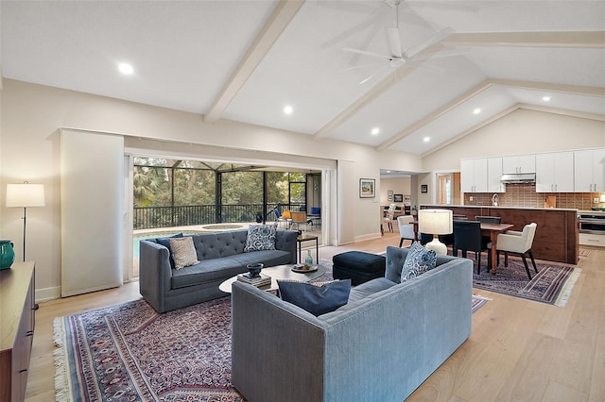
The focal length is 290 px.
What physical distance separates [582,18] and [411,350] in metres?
3.91

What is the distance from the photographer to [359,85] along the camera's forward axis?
5.43 m

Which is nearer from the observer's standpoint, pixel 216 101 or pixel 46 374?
pixel 46 374

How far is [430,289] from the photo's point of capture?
206 cm

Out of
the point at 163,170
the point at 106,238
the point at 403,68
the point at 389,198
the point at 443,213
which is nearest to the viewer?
the point at 443,213

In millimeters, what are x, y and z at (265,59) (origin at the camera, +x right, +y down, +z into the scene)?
(-542, -2050, 4227)

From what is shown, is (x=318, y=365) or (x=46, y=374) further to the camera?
(x=46, y=374)

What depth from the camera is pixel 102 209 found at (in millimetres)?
4148

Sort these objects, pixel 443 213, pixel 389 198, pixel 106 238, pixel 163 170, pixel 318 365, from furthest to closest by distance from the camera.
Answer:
1. pixel 389 198
2. pixel 163 170
3. pixel 106 238
4. pixel 443 213
5. pixel 318 365

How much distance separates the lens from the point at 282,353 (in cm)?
154

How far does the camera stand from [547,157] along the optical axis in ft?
25.0

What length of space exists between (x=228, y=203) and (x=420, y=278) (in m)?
11.9

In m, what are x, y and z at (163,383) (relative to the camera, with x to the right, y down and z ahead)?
(-1.01, 1.32, 2.11)

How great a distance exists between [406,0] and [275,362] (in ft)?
13.5

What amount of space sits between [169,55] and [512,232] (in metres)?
6.42

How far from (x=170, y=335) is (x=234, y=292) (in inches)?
53.3

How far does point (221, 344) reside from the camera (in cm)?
264

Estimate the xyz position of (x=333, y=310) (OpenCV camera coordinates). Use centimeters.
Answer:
(19, 66, 176)

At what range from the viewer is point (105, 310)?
133 inches

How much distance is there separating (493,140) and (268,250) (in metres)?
7.87

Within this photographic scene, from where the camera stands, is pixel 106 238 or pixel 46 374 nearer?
pixel 46 374

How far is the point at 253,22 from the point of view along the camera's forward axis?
342cm

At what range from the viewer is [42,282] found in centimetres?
378
